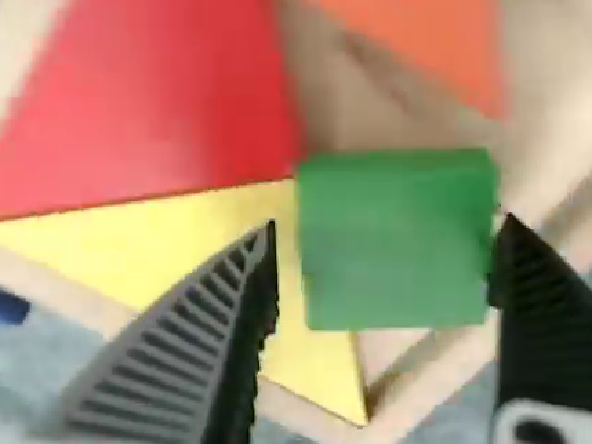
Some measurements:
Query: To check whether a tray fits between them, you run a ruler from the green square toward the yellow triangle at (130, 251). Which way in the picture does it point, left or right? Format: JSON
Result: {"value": "left"}
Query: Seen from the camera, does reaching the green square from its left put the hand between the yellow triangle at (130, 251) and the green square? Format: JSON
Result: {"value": "yes"}
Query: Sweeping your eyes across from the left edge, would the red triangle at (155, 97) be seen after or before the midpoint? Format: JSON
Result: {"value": "before"}
